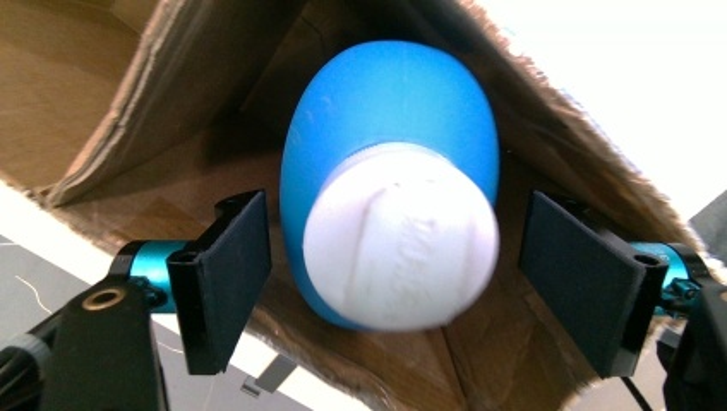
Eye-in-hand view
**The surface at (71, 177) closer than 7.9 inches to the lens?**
Yes

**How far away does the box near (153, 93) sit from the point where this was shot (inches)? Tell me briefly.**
4.0 inches from the camera.

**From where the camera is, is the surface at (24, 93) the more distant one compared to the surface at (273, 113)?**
No

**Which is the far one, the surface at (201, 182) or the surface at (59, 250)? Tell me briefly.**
Probably the surface at (59, 250).

